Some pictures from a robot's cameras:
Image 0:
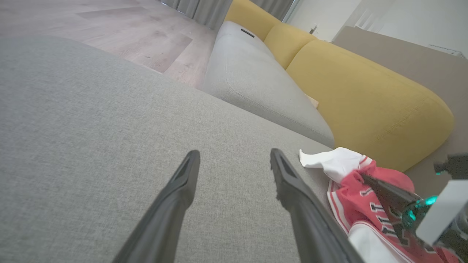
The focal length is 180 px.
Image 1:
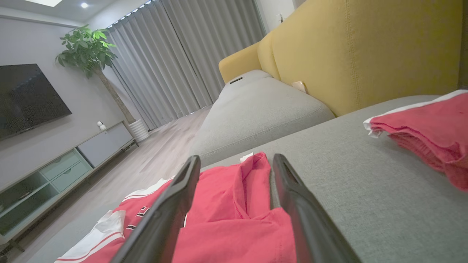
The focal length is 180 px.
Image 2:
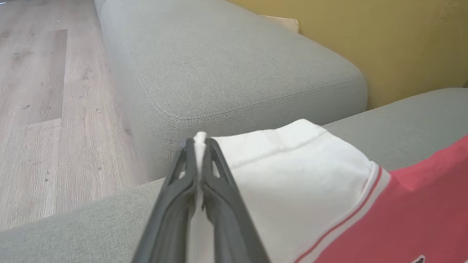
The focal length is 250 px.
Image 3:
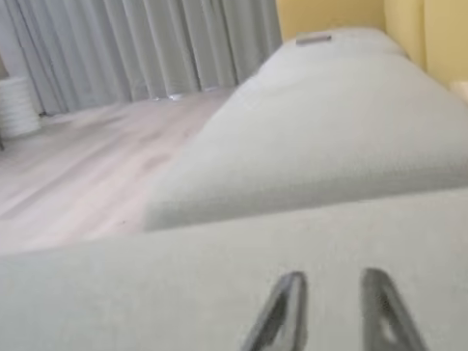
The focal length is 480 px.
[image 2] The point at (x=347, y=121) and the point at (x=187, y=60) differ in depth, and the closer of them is the point at (x=347, y=121).
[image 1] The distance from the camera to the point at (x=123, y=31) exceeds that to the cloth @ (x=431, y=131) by 3.16 m.
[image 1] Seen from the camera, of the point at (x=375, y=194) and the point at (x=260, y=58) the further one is the point at (x=260, y=58).
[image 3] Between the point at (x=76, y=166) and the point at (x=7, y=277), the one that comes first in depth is the point at (x=7, y=277).
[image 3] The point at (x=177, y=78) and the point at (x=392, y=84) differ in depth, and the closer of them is the point at (x=392, y=84).
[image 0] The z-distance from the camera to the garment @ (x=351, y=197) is 0.26 m.
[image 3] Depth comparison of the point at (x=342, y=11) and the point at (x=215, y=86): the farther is the point at (x=215, y=86).
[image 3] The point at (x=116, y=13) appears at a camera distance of 3.95 m.
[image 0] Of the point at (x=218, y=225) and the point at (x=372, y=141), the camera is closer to the point at (x=218, y=225).
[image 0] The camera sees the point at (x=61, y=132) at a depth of 0.16 m.
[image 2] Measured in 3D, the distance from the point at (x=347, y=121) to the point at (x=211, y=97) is 0.24 m.
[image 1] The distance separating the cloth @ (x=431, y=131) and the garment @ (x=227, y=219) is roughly 0.24 m.
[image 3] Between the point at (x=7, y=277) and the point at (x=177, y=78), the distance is 3.66 m.
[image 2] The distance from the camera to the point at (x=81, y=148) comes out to 0.81 m.
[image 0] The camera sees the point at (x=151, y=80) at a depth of 0.32 m.
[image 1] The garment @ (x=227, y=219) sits 0.23 m from the camera.
